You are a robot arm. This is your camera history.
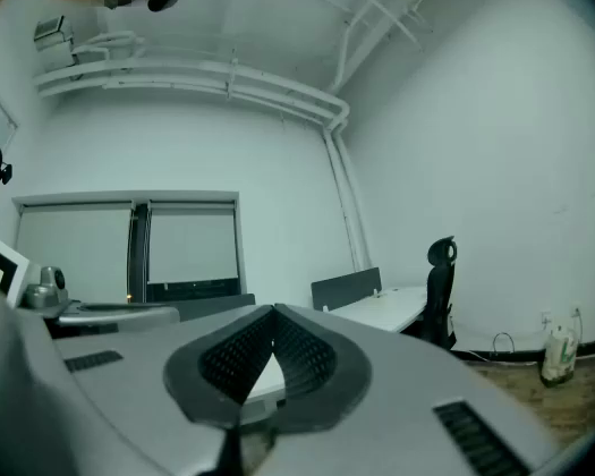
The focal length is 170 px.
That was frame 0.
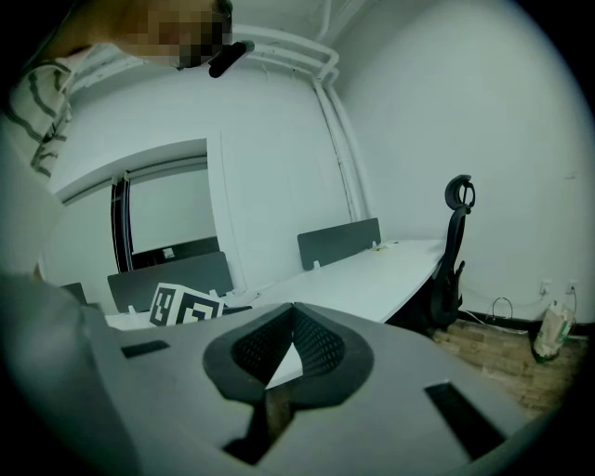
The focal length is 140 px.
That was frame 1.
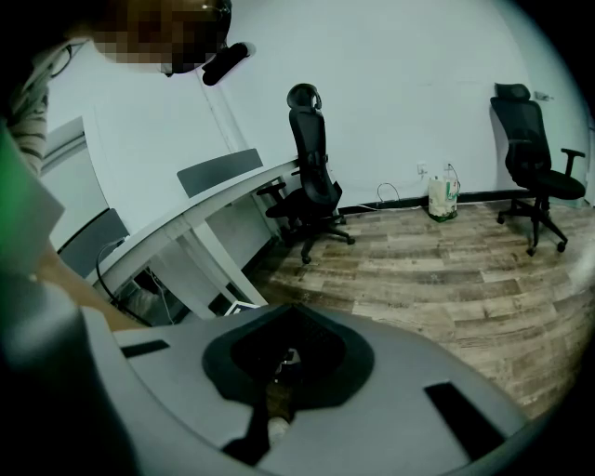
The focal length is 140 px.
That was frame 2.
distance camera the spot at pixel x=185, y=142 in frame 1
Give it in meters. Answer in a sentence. The spot at pixel x=185, y=142 in frame 1 sits 0.70m from the camera.
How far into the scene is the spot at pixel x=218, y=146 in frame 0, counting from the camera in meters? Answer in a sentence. The distance between the lens and the spot at pixel x=218, y=146 in frame 0 is 1.26m.
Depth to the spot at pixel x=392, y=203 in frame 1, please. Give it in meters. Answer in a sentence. The distance between the lens and the spot at pixel x=392, y=203 in frame 1 is 1.11m.
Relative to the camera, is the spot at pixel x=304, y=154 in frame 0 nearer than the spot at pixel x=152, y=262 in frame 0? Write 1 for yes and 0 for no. 0
